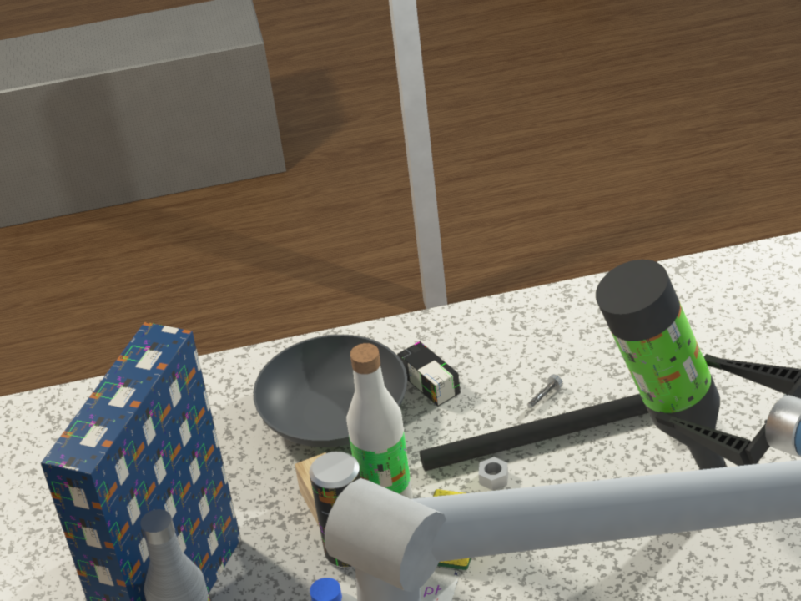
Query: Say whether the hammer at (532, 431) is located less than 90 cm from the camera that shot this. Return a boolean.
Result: False
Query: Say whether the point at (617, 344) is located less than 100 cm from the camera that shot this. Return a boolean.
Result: False
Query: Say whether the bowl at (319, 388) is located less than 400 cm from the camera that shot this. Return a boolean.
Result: True
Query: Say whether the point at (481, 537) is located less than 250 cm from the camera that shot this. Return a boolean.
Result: True
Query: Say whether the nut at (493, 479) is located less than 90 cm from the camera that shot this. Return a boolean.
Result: False
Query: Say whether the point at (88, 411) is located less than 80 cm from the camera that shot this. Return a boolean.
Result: False
